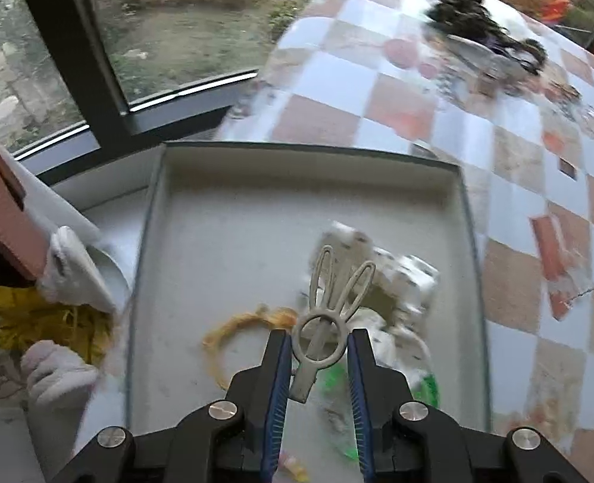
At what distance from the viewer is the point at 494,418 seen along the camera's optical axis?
212mm

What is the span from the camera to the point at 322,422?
0.669ft

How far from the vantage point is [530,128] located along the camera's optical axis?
0.318 metres

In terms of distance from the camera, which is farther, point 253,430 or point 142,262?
point 142,262

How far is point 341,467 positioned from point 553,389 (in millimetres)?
178

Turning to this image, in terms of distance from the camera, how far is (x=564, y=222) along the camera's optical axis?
0.278m

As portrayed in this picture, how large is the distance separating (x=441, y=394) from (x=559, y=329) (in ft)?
0.412

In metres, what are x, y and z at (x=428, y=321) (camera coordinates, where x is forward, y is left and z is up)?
(0.234, -0.088, -0.054)

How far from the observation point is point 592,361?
0.229 m

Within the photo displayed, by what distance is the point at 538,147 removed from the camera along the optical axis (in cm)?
30.9

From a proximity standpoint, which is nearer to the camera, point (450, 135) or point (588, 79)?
point (450, 135)

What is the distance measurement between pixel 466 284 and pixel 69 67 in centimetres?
66.6

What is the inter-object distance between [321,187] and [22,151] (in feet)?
2.785

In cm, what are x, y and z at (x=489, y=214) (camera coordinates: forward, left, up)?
(27.3, -15.8, 2.3)

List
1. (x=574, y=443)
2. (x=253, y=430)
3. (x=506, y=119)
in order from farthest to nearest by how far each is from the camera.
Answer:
1. (x=506, y=119)
2. (x=574, y=443)
3. (x=253, y=430)

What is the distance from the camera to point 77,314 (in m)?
0.610

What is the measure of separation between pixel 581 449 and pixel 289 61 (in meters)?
0.436

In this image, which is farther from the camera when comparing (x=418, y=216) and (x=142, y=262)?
(x=418, y=216)

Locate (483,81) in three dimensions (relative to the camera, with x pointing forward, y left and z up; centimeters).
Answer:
(32.5, -19.3, 16.9)

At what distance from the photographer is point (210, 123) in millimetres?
787

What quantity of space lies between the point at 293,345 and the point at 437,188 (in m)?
0.188

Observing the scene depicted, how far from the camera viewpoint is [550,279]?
0.837 ft

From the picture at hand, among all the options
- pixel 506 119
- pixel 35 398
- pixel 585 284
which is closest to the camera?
pixel 585 284
